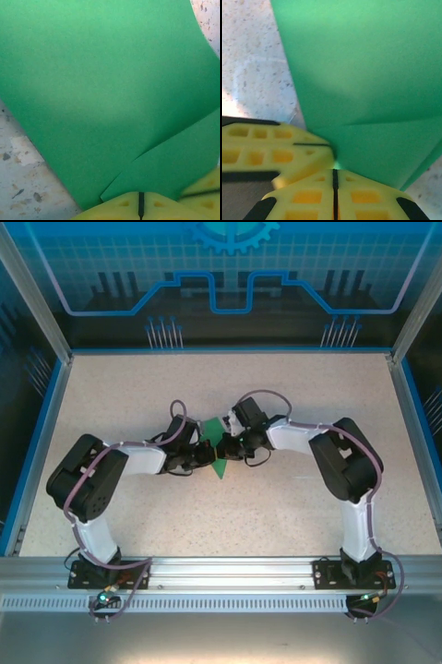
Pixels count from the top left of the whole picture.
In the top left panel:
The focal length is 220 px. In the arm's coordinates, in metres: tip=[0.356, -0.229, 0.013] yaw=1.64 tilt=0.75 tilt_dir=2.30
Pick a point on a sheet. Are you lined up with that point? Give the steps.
Sheet: pixel (99, 85)
Where the gripper would land if lowered straight down: (141, 204)
Gap right in the picture ≈ -0.018 m
Gap up in the picture ≈ 0.049 m
Picture right, in the arm's axes = (cos(yaw), sin(yaw)) = (cos(1.64), sin(1.64)) = (-0.069, 0.998)
Picture up, in the arm's axes = (-sin(yaw), cos(yaw)) = (-0.998, -0.069)
Move = gap right · picture right + gap up · picture up = -0.018 · (-0.069, 0.998) + 0.049 · (-0.998, -0.069) = (-0.048, -0.021) m
New position = tip + move = (0.356, -0.229) + (-0.048, -0.021) = (0.308, -0.250) m
Distance to move = √((-0.048)² + (-0.021)²) = 0.052 m
Lined up (within 0.02 m)? 0.052 ≥ 0.02, so no
